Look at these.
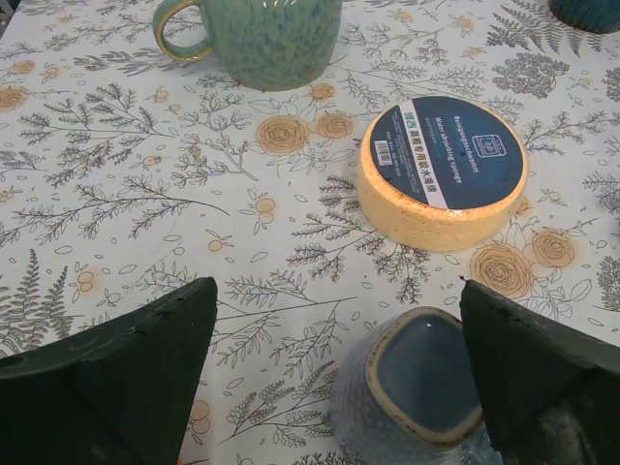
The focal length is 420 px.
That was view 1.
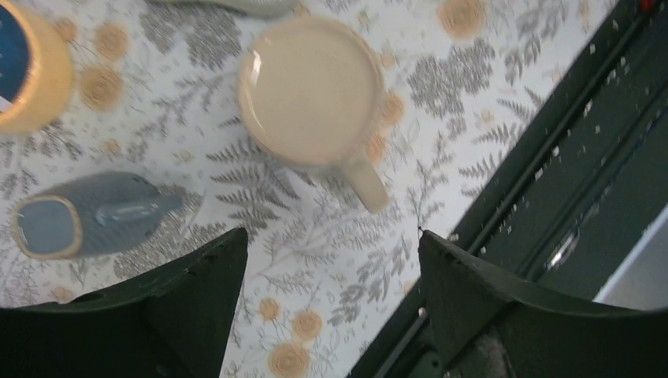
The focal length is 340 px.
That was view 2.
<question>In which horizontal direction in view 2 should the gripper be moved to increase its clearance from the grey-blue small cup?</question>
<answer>right</answer>
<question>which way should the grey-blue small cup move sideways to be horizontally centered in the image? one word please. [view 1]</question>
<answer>left</answer>
